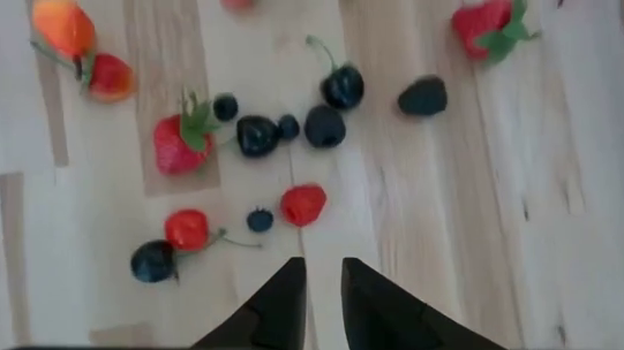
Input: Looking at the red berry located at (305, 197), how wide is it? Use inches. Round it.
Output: 1
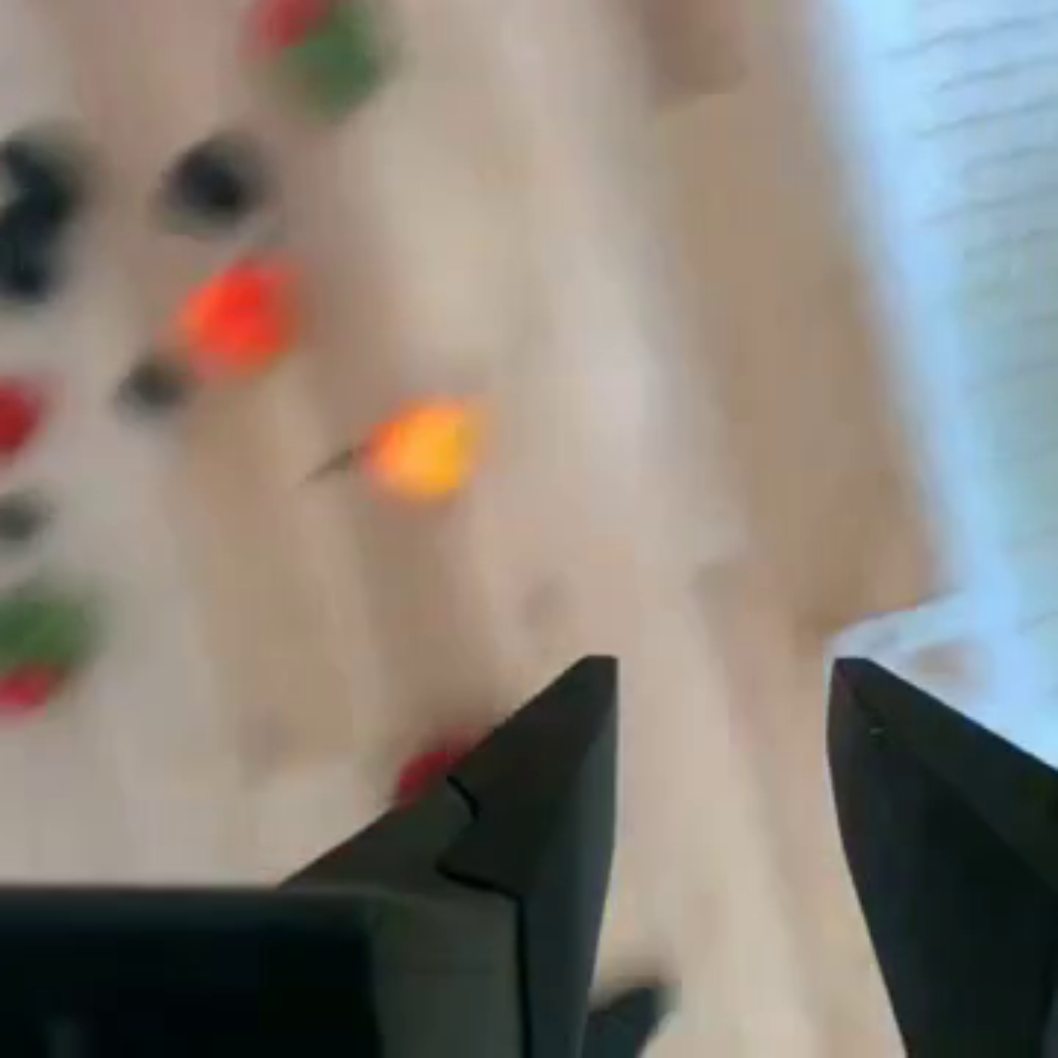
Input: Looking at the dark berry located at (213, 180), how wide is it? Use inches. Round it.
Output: 1
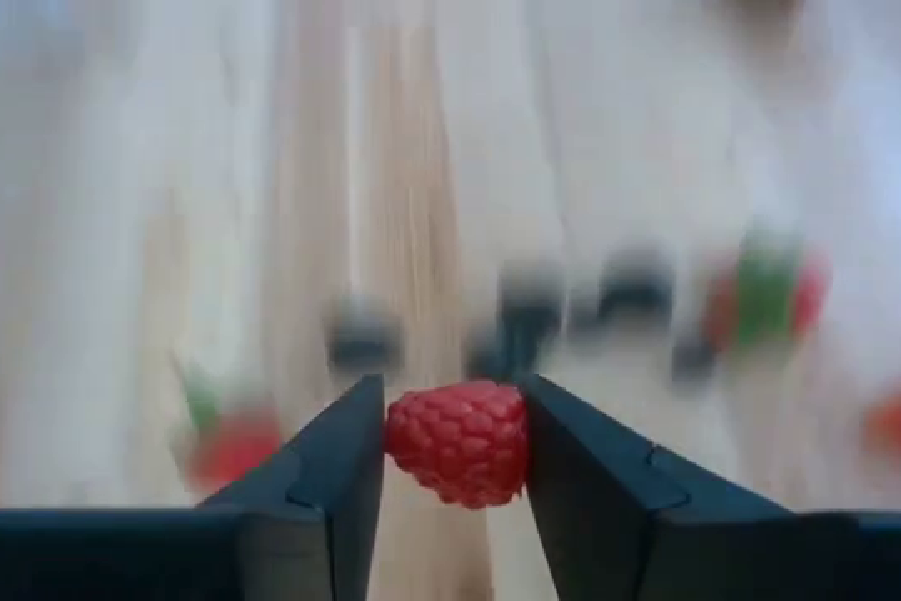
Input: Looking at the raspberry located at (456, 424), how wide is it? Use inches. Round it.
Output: 1
